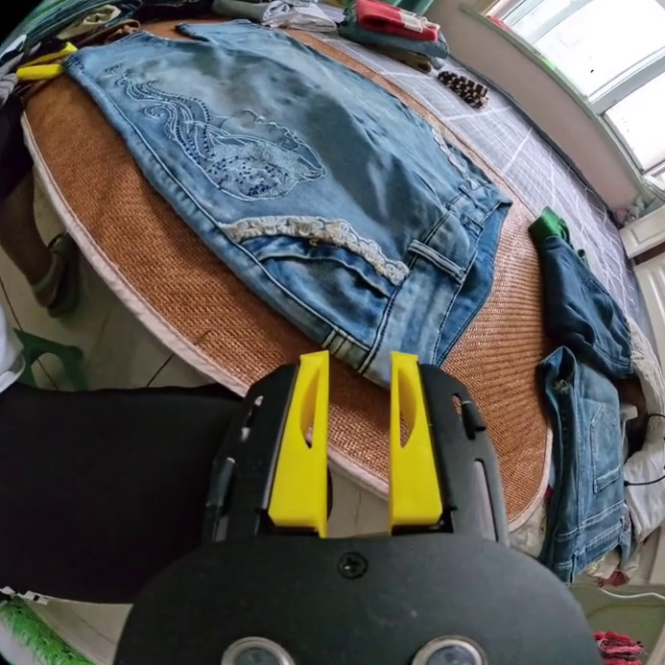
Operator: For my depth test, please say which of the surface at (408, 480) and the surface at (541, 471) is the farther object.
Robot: surface at (541, 471)
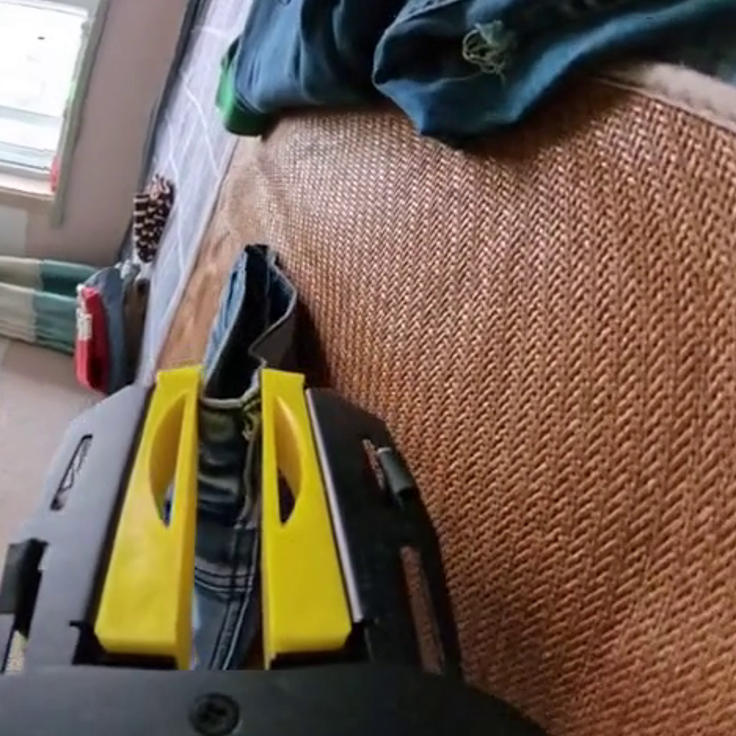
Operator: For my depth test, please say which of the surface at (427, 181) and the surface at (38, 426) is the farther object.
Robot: surface at (38, 426)
